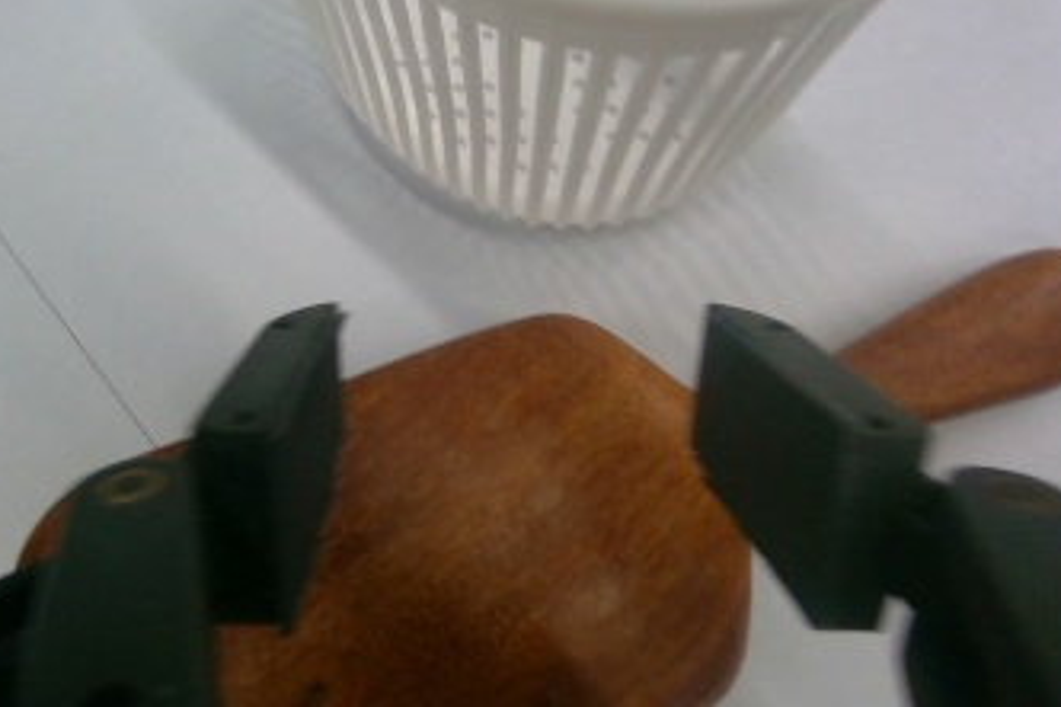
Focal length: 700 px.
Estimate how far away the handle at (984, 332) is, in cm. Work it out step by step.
Physical size: about 2.7 cm
Edges: (963, 278), (1011, 397)
Size in the image = sqrt((1011 - 963)^2 + (397 - 278)^2) = 128 px
Depth = focal length * physical size / size in the image = 700 * 2.7 / 128 = 14.8 cm
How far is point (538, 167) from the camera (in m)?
0.141
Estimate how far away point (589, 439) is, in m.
0.128
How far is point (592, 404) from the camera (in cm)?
13.1
